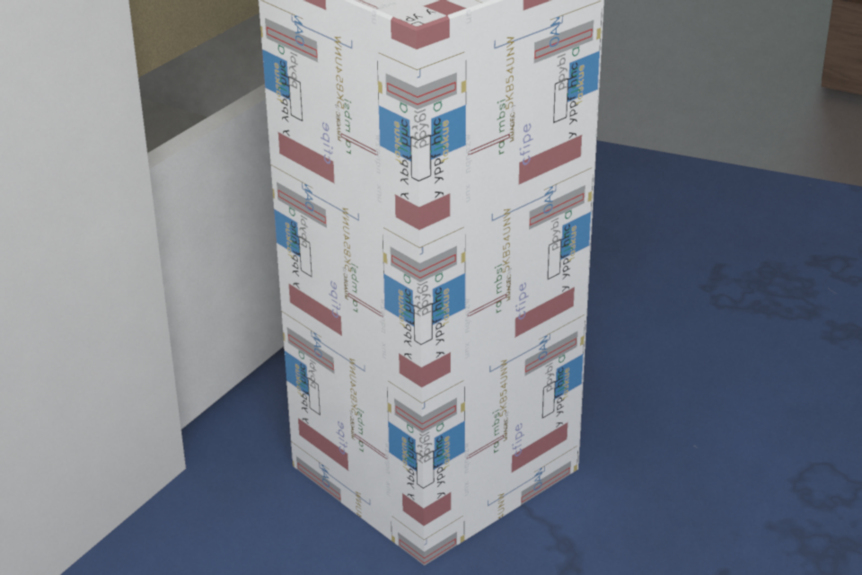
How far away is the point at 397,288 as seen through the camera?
43.8cm

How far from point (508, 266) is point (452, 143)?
0.178ft

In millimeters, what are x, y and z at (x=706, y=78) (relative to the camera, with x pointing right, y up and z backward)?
(463, 351, -2530)

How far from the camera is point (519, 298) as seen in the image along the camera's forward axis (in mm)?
463

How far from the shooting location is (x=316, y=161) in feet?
1.462

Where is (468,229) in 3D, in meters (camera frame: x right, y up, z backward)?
(0.011, 0.017, -0.433)

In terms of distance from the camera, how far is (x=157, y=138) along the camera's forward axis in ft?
2.398

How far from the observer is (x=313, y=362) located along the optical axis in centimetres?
49.1

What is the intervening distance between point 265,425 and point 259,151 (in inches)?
3.94

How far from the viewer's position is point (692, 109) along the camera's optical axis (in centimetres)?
243.0

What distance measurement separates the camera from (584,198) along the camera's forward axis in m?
0.466

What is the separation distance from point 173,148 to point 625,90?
2.058m

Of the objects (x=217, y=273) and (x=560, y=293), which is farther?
(x=217, y=273)

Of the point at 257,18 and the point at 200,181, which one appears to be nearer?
the point at 200,181

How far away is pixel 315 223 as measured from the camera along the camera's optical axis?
459mm

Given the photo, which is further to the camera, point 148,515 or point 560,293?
point 148,515

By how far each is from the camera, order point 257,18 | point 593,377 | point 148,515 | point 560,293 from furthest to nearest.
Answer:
point 257,18 > point 593,377 > point 148,515 > point 560,293

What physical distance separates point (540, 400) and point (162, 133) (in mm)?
316

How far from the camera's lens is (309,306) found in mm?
480

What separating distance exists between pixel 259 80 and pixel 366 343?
0.291 m

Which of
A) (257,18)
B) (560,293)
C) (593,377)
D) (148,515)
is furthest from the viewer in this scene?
(257,18)

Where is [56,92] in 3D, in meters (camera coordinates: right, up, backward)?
(-0.105, 0.055, -0.422)

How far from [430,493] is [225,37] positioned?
32.4cm
